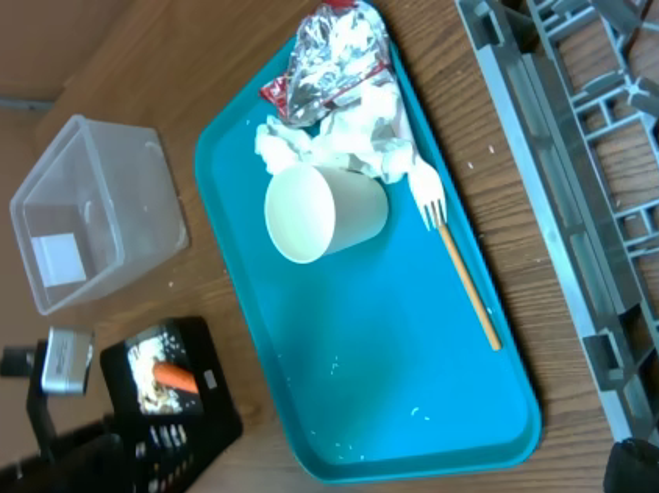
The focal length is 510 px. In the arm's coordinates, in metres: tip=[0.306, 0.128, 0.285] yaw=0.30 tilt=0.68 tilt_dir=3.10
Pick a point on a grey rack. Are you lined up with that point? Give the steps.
Grey rack: at (603, 258)
Where the gripper would land if lowered vertically: (647, 258)
Gap right in the picture ≈ -0.015 m
Gap up in the picture ≈ 0.006 m
Picture right, in the arm's axes = (cos(yaw), sin(yaw)) = (cos(0.30), sin(0.30)) = (0.955, 0.296)
Picture up, in the arm's axes = (-sin(yaw), cos(yaw)) = (-0.296, 0.955)
Move = gap right * picture right + gap up * picture up = -0.015 * (0.955, 0.296) + 0.006 * (-0.296, 0.955) = (-0.016, 0.001) m
Target = tip + move = (0.306, 0.128) + (-0.016, 0.001) = (0.290, 0.129) m
Length of the move = sqrt((-0.016)^2 + 0.001^2) = 0.016 m
Lined up (within 0.02 m)? 0.016 < 0.02, so yes
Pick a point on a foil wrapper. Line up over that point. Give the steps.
Foil wrapper: at (339, 55)
Where the gripper would land if lowered vertically: (647, 258)
Gap right in the picture ≈ -0.232 m
Gap up in the picture ≈ 0.141 m
Picture right, in the arm's axes = (cos(yaw), sin(yaw)) = (cos(0.30), sin(0.30)) = (0.955, 0.296)
Picture up, in the arm's axes = (-sin(yaw), cos(yaw)) = (-0.296, 0.955)
Move = gap right * picture right + gap up * picture up = -0.232 * (0.955, 0.296) + 0.141 * (-0.296, 0.955) = (-0.263, 0.066) m
Target = tip + move = (0.306, 0.128) + (-0.263, 0.066) = (0.043, 0.194) m
Length of the move = sqrt((-0.263)^2 + 0.066^2) = 0.271 m
Lined up before moving (within 0.02 m)? 0.271 >= 0.02, so no
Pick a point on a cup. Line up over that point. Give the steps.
Cup: at (327, 202)
Where the gripper would land if lowered vertically: (647, 258)
Gap right in the picture ≈ -0.199 m
Gap up in the picture ≈ 0.029 m
Picture right, in the arm's axes = (cos(yaw), sin(yaw)) = (cos(0.30), sin(0.30)) = (0.955, 0.296)
Picture up, in the arm's axes = (-sin(yaw), cos(yaw)) = (-0.296, 0.955)
Move = gap right * picture right + gap up * picture up = -0.199 * (0.955, 0.296) + 0.029 * (-0.296, 0.955) = (-0.199, -0.031) m
Target = tip + move = (0.306, 0.128) + (-0.199, -0.031) = (0.107, 0.097) m
Length of the move = sqrt((-0.199)^2 + (-0.031)^2) = 0.201 m
Lined up before moving (within 0.02 m)? 0.201 >= 0.02, so no
